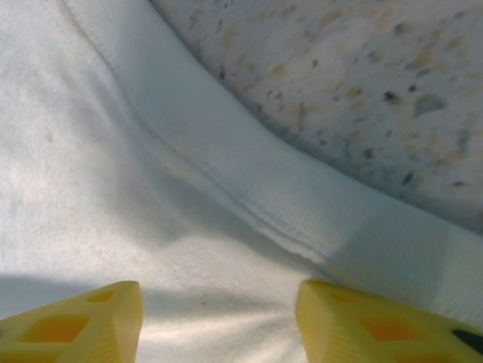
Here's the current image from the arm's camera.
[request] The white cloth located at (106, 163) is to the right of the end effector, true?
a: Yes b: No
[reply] b
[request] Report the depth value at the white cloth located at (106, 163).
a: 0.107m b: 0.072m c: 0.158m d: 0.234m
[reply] a
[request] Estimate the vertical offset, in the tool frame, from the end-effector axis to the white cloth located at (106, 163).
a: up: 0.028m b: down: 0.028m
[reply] a
